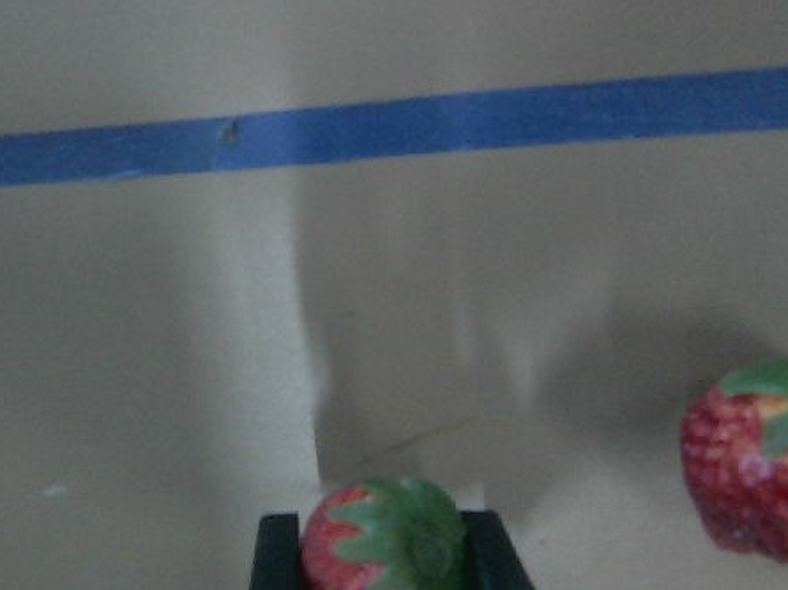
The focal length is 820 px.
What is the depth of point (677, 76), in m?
0.132
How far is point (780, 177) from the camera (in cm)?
13.4
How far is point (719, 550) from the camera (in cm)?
15.4
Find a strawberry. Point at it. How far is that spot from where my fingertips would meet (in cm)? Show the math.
Where the fingertips would meet: pixel (379, 564), depth: about 16.0 cm
Strawberry: pixel (780, 444), depth: about 12.2 cm
Ahead = object depth - fingertip depth = 12.2 - 16.0 = -3.8 cm
Right of the fingertips: about 5.7 cm
Down from the fingertips: about -3.2 cm
Total distance = sqrt(ahead^2 + right^2 + down^2) = sqrt((-3.8)^2 + 5.7^2 + (-3.2)^2) = 7.6 cm
